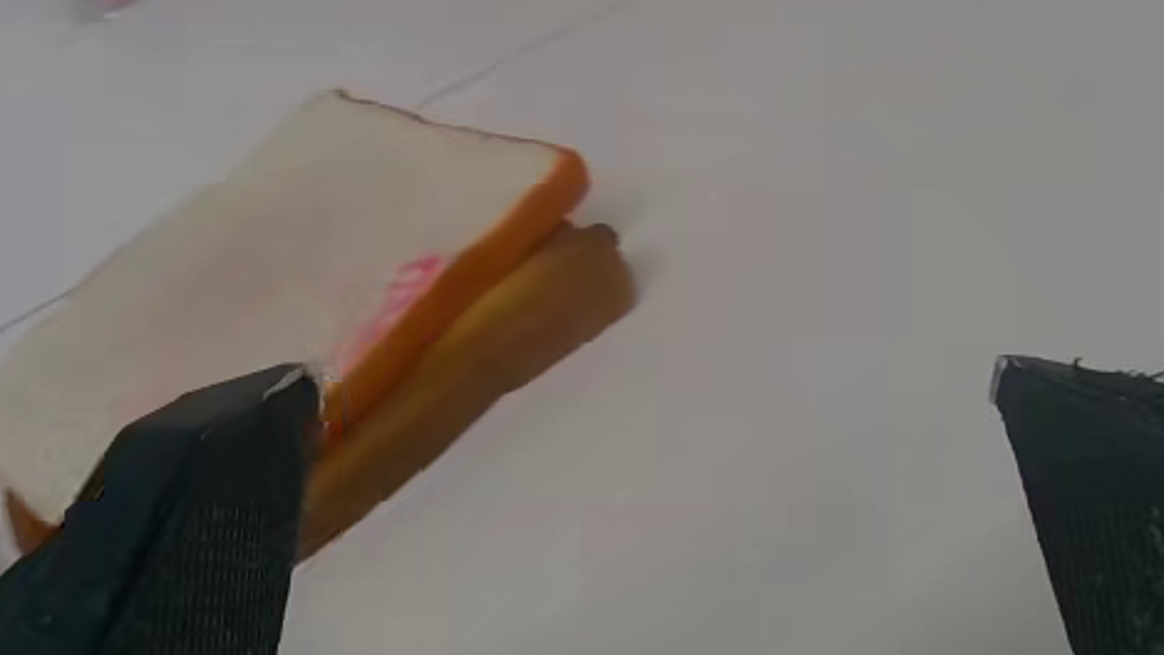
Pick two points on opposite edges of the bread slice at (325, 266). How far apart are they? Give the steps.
Real span ~ 13.3 cm
Opposite edges: (23, 502), (493, 137)
Span in pixels = sqrt((493 - 23)**2 + (502 - 137)**2) = 595 px
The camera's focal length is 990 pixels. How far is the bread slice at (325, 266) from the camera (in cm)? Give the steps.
Depth = focal length * real span / span in pixels = 990 * 13.3 / 595 = 22.1 cm
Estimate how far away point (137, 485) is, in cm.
7.0
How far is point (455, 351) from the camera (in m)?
0.215
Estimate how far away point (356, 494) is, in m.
0.210
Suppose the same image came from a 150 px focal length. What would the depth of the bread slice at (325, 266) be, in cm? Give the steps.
Depth = focal length * real span / span in pixels = 150 * 13.3 / 595 = 3.4 cm
